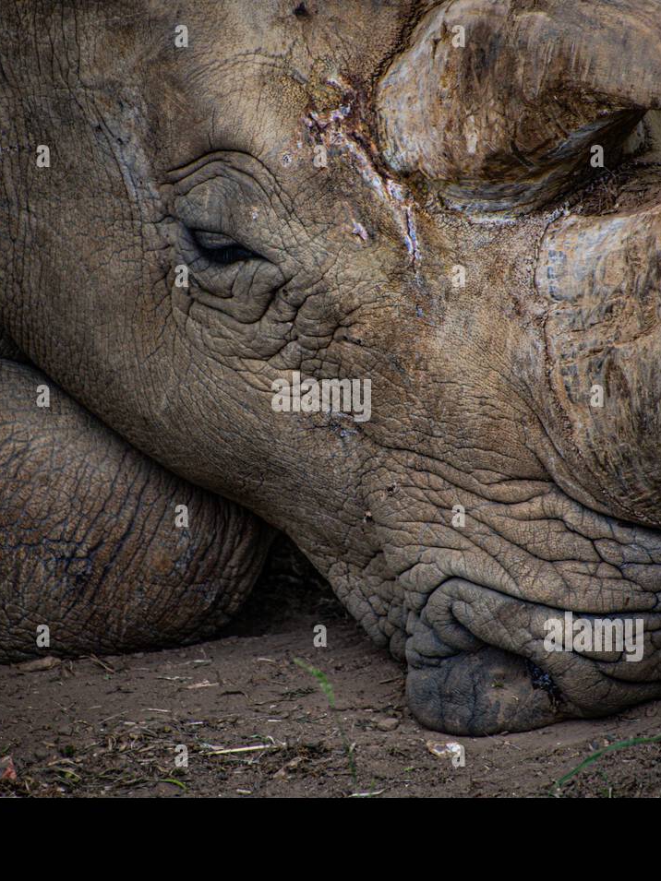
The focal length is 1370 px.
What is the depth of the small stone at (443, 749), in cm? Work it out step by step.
Edges: (426, 747), (464, 748)
Physical size ≈ 9.3 cm
Size in the image = sqrt((464 - 426)^2 + (748 - 747)^2) = 38 px
Depth = focal length * physical size / size in the image = 1370 * 9.3 / 38 = 335.3 cm
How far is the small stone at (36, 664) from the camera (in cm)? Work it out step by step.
Edges: (19, 670), (60, 659)
Physical size ≈ 12.6 cm
Size in the image = sqrt((60 - 19)^2 + (670 - 659)^2) = 42 px
Depth = focal length * physical size / size in the image = 1370 * 12.6 / 42 = 411.0 cm
